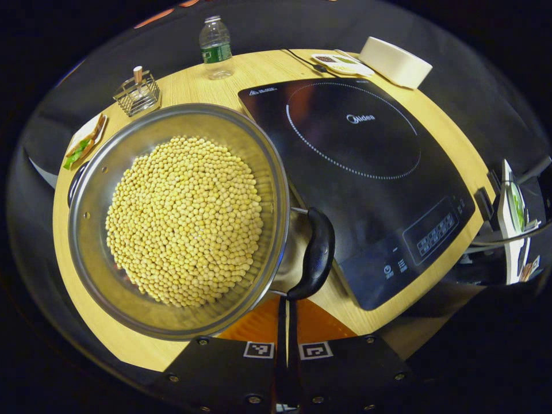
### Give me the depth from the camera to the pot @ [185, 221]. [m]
From the viewpoint of this photo, the pot @ [185, 221] is 0.190 m away.

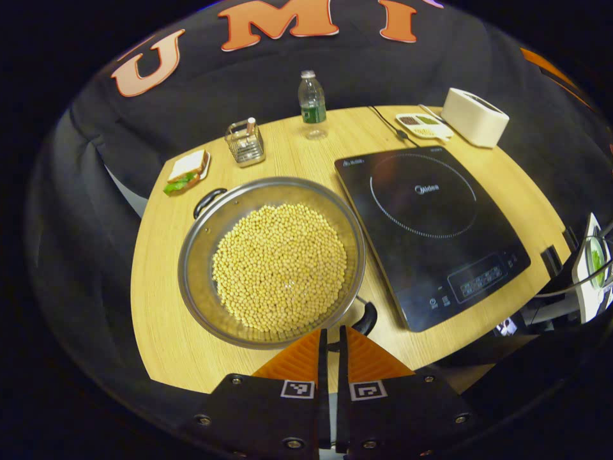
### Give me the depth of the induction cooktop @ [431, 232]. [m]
From the viewpoint of this photo, the induction cooktop @ [431, 232] is 0.244 m away.

